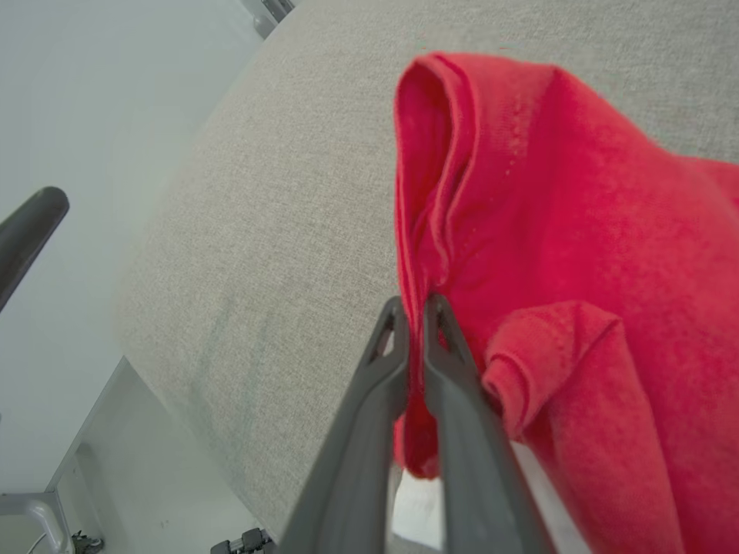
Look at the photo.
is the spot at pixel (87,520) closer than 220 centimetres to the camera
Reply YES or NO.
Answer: YES
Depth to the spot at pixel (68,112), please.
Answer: 78.4 centimetres
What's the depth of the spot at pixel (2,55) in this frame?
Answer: 65.5 centimetres
